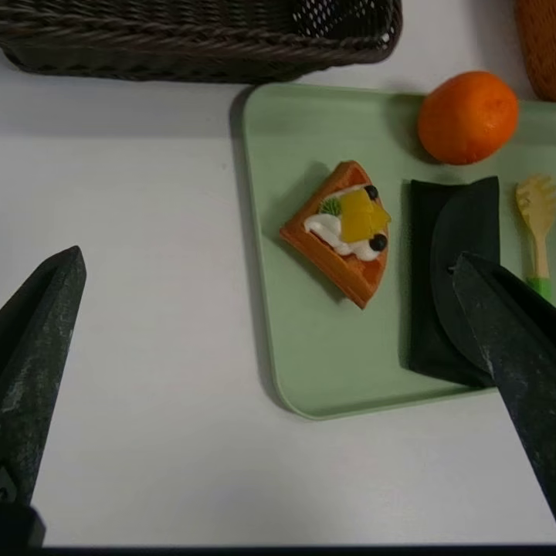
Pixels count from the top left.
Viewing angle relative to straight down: 25°
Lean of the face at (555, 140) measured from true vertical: 89°
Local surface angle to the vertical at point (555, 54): 18°
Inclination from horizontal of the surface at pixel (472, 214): 9°
